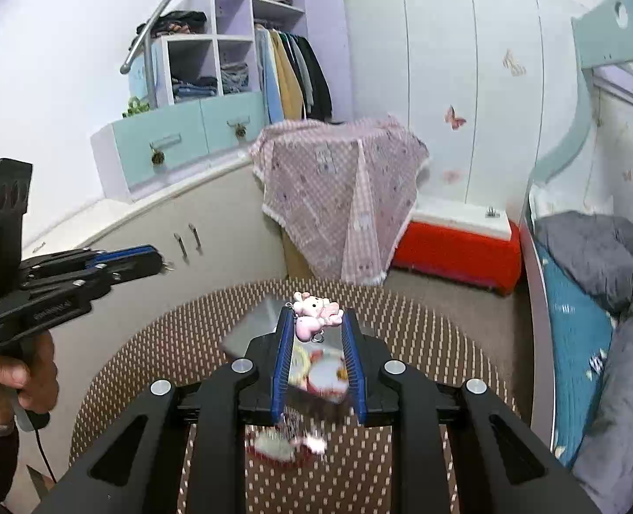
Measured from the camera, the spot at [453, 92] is 44.9in away.
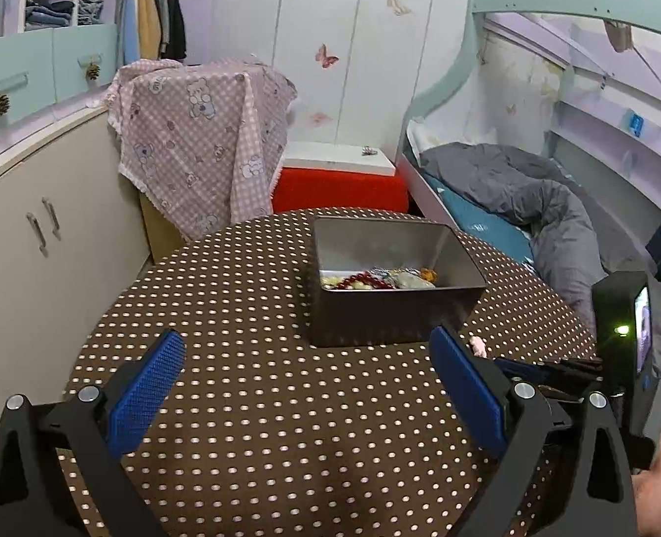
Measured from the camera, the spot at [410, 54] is 51.9in away.
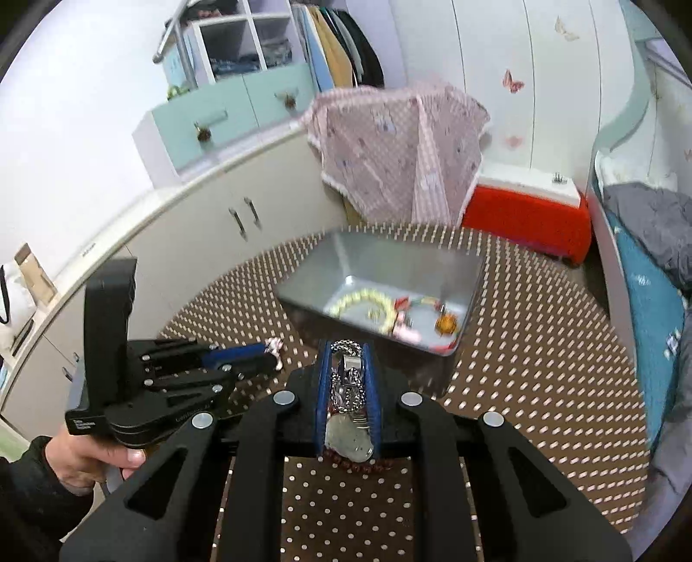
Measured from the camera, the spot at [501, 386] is 6.7in away.
